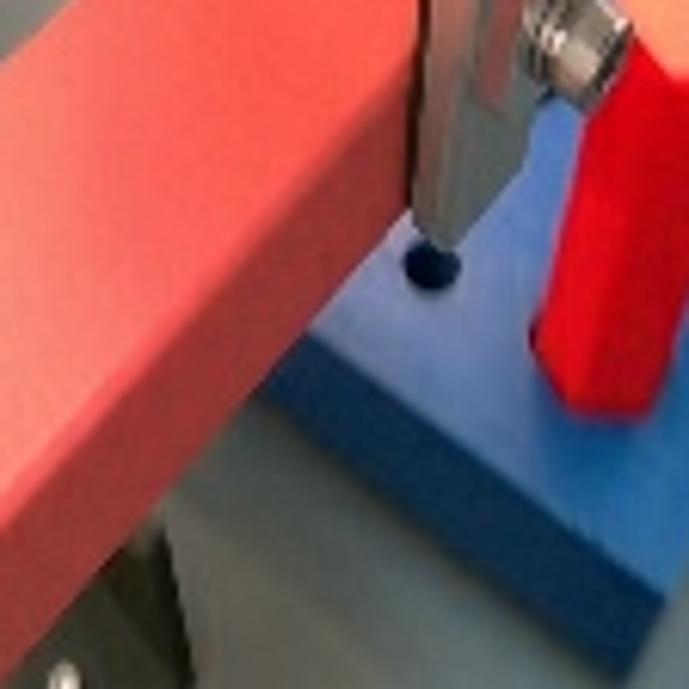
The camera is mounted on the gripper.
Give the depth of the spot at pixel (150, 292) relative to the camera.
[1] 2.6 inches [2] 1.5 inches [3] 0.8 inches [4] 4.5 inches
[4] 4.5 inches

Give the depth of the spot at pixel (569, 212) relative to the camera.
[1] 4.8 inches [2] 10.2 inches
[2] 10.2 inches

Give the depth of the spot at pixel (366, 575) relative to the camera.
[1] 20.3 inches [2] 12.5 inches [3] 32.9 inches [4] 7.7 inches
[2] 12.5 inches

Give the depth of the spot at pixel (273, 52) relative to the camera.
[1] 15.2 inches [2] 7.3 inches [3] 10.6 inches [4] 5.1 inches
[4] 5.1 inches

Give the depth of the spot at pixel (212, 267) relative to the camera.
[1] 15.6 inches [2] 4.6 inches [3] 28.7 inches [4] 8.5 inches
[2] 4.6 inches

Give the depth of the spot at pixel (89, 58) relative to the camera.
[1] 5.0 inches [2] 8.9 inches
[1] 5.0 inches

